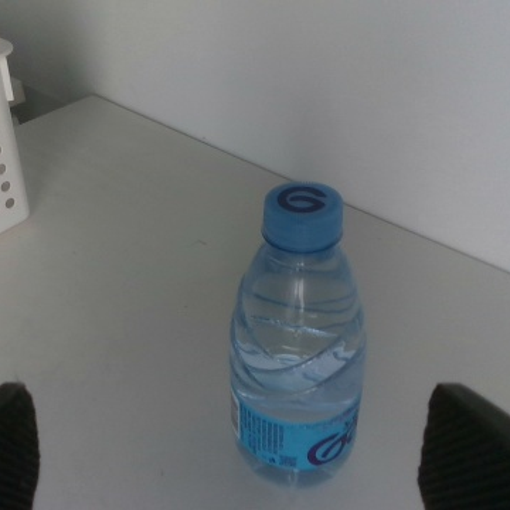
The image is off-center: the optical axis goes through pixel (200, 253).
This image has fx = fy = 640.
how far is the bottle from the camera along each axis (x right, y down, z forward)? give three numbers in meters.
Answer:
0.042, 0.035, 0.268
